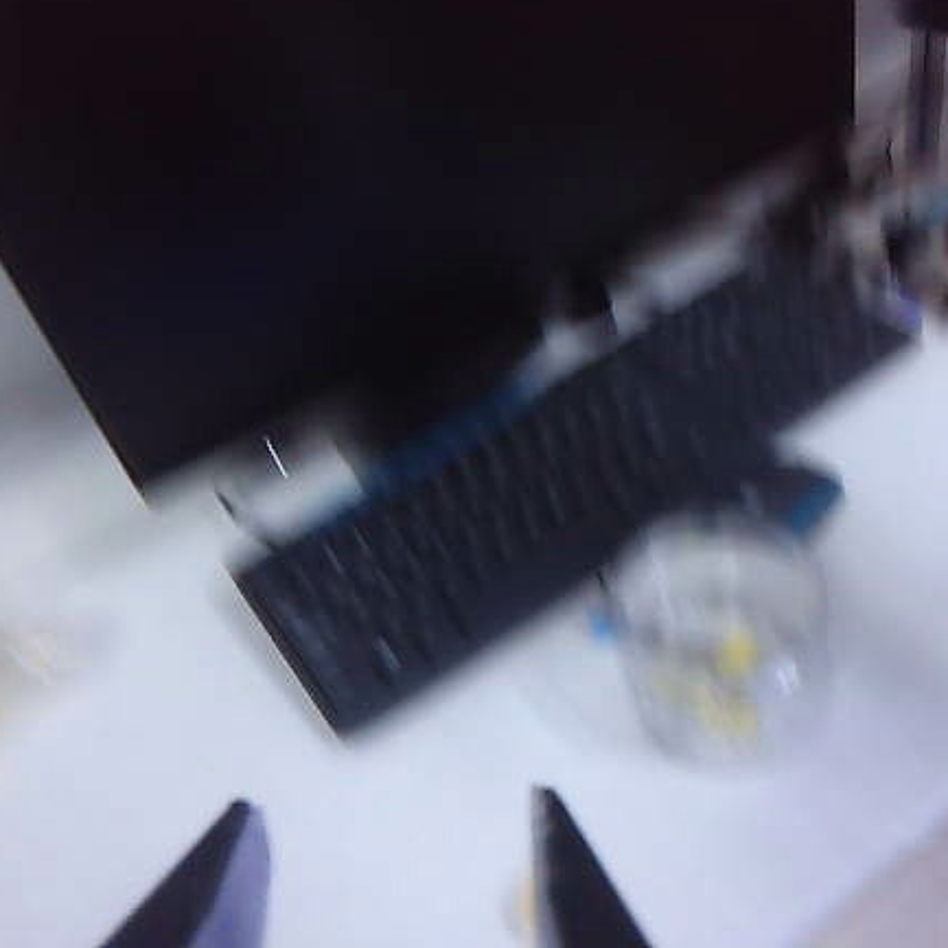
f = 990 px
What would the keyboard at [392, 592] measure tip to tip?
42.4 centimetres.

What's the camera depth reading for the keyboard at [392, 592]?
55.0 centimetres.

